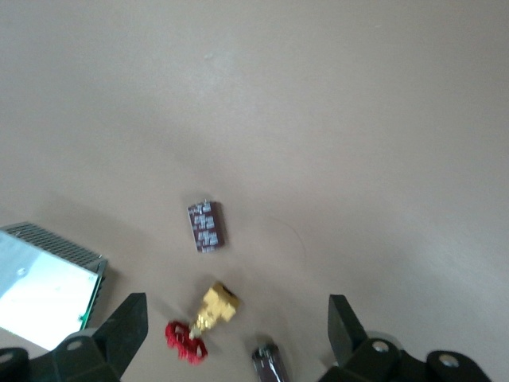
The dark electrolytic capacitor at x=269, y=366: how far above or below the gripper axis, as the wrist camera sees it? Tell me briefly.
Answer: Roughly 124 mm down.
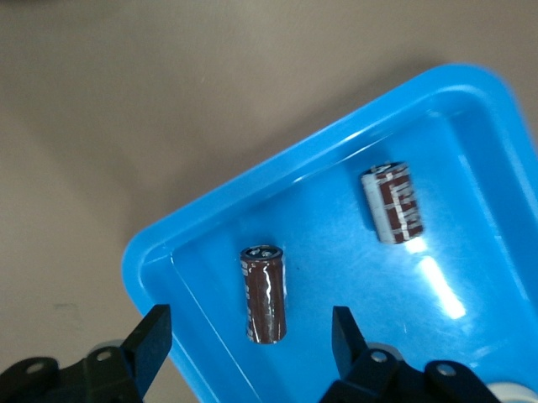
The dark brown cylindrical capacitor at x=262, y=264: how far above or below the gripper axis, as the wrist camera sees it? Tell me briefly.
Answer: Roughly 20 mm up.
